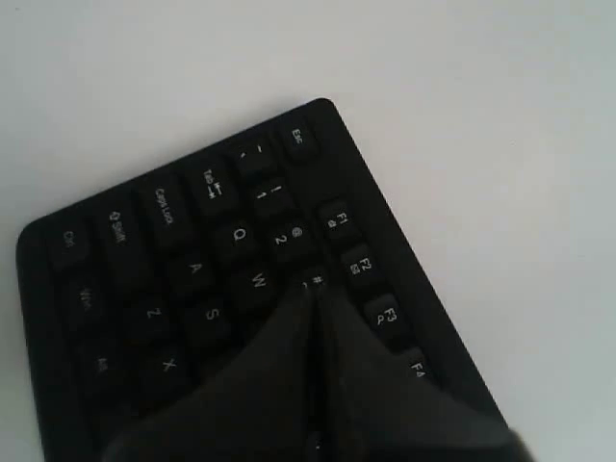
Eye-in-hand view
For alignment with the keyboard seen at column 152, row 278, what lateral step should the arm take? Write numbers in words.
fifty-seven millimetres left

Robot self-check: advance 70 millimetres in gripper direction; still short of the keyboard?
no

